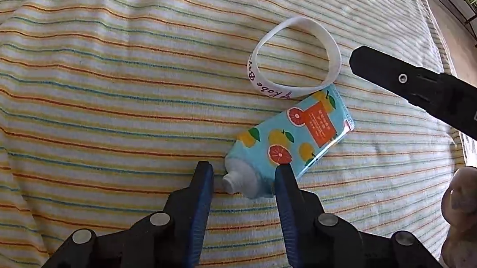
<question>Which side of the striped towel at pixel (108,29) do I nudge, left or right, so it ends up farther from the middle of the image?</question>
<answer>Right</answer>
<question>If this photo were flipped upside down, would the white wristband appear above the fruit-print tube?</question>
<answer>No</answer>
